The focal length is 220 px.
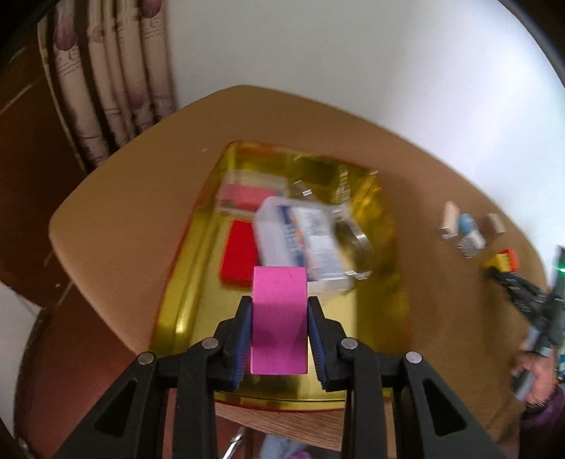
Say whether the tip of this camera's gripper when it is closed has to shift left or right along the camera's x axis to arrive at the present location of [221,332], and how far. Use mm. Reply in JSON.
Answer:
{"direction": "left", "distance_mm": 24}

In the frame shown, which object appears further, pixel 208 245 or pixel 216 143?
pixel 216 143

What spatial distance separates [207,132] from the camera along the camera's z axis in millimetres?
321

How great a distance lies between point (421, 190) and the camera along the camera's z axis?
0.310 m

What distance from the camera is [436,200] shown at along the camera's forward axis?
0.304 meters

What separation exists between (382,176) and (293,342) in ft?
0.994

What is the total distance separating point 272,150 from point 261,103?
10.85 inches

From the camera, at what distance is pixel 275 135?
1.093 feet

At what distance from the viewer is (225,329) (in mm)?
86

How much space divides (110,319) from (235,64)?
65.1 centimetres

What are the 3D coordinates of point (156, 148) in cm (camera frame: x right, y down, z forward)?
(-19.9, -15.2, 28.9)

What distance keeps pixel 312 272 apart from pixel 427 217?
24.4 centimetres

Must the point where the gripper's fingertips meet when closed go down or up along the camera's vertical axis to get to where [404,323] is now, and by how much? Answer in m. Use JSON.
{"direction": "down", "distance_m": 0.030}

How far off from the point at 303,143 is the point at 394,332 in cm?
30.0

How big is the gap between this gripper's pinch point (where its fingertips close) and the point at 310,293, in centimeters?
3.6

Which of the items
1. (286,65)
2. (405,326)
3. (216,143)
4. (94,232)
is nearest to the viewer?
(405,326)

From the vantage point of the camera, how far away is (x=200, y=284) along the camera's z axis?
184 millimetres

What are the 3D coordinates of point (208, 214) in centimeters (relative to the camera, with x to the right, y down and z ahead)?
(-6.9, -2.6, 20.3)

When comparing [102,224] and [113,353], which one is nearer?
[102,224]

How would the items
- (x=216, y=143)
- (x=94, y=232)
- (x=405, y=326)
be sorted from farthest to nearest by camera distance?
1. (x=216, y=143)
2. (x=94, y=232)
3. (x=405, y=326)

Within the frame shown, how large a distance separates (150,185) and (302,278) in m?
0.241

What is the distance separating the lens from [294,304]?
10.9 cm

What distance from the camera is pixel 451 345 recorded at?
0.574 ft

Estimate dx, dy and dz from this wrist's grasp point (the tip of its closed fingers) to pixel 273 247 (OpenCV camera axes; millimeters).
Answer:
(-4, -30, 39)

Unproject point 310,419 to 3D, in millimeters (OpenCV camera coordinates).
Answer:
(26, 148, 133)

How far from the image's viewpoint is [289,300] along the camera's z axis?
0.109 meters
